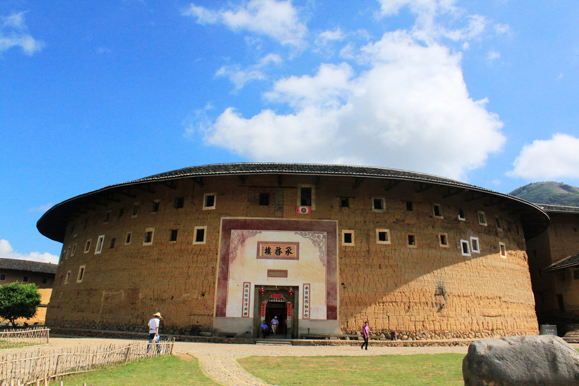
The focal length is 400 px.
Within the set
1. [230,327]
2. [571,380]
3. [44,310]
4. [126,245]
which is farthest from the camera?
[44,310]

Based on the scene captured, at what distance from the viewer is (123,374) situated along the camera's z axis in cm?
772

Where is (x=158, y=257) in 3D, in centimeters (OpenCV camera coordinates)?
(-594, 295, 1811)

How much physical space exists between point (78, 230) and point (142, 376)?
1891cm

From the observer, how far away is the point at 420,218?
18.7m

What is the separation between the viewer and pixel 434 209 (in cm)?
1914

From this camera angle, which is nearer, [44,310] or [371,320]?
[371,320]

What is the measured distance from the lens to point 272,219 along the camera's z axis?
17.5 m

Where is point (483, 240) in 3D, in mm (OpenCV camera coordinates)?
(9695, 2367, 19891)

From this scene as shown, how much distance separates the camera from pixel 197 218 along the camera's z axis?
1827cm

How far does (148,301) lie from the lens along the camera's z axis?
17500 mm

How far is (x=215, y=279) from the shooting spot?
1686cm

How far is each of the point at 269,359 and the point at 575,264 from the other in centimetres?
1914

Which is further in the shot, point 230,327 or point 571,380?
point 230,327

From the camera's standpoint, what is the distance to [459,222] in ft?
63.8

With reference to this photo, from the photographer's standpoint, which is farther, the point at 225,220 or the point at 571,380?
the point at 225,220

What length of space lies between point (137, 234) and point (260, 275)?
6842 mm

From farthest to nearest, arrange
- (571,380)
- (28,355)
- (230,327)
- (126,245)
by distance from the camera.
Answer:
1. (126,245)
2. (230,327)
3. (28,355)
4. (571,380)

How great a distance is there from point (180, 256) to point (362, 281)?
26.4ft

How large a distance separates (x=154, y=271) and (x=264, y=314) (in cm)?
540

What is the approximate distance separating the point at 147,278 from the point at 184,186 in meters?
4.59

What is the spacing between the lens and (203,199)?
61.0 feet

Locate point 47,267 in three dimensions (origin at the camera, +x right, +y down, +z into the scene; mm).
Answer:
(-23983, 7396, 39500)
